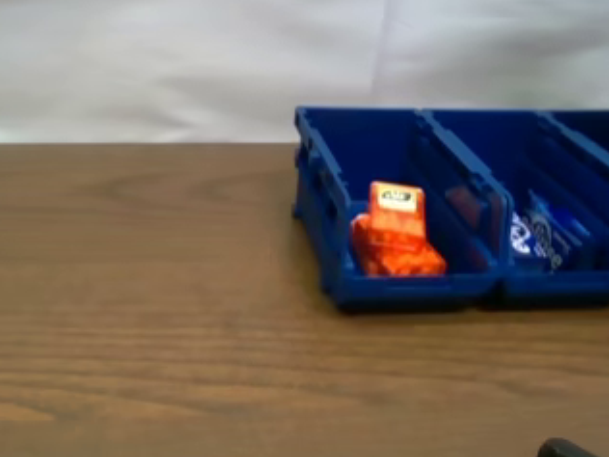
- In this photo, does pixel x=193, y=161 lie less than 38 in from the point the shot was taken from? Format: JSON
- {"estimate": true}
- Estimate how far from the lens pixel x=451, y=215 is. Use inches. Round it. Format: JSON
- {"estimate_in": 17}
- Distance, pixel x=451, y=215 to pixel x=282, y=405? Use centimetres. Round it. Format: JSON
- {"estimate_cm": 18}
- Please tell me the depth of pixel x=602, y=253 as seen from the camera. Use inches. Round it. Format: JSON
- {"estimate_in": 17}
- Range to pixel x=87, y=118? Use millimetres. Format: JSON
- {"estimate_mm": 574}
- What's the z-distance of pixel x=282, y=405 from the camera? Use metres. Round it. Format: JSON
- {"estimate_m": 0.33}
